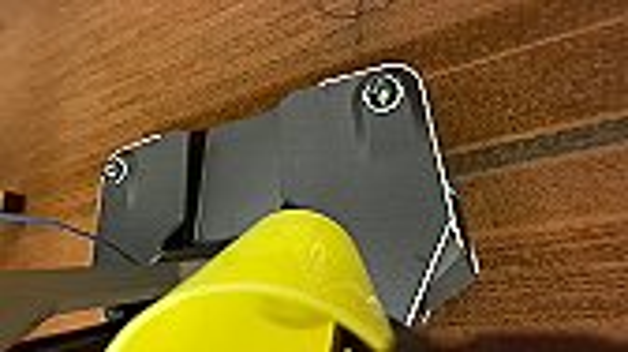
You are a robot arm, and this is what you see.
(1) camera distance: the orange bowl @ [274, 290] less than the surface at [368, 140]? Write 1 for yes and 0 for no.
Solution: 1
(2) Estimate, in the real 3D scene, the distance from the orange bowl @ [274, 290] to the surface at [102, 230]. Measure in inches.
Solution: Around 27.4 in.
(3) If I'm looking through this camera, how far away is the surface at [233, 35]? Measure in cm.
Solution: The depth is 89.0 cm.
